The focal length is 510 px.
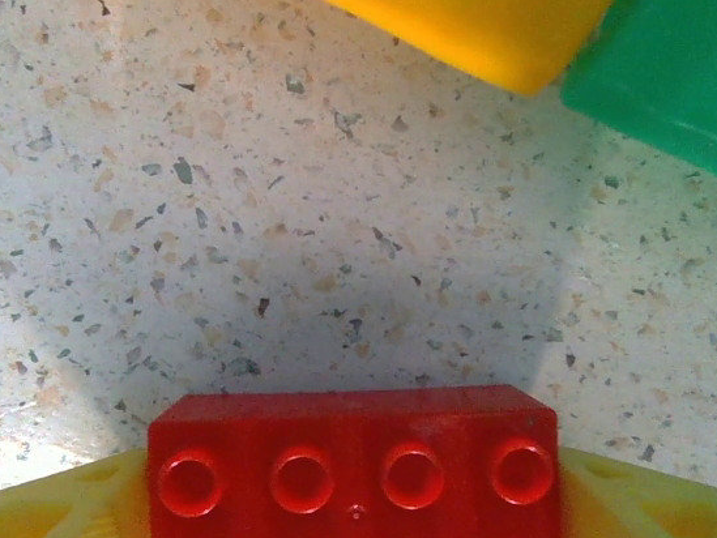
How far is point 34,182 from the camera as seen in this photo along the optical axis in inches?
3.69

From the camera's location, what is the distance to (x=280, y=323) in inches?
3.78

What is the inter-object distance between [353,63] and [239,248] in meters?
0.041

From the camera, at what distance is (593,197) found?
10.1 cm

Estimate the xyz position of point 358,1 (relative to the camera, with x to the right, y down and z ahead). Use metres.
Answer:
(0.000, -0.036, 0.069)

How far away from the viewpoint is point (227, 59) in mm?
97

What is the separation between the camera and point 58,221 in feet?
0.308

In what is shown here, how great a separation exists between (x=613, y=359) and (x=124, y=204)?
0.098 m

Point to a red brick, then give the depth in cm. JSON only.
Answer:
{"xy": [353, 469], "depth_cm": 7.7}

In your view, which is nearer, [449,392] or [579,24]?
[579,24]

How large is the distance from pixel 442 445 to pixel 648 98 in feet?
0.182

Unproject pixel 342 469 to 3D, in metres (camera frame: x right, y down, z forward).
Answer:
(-0.002, 0.031, 0.077)

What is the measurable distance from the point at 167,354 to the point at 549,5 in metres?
0.082

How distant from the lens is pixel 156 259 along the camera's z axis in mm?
95

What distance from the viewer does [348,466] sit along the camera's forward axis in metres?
0.077

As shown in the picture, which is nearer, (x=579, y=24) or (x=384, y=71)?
(x=579, y=24)

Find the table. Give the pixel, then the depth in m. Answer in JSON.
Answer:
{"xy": [248, 227], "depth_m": 0.096}

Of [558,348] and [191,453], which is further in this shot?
[558,348]

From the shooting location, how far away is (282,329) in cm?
9.6
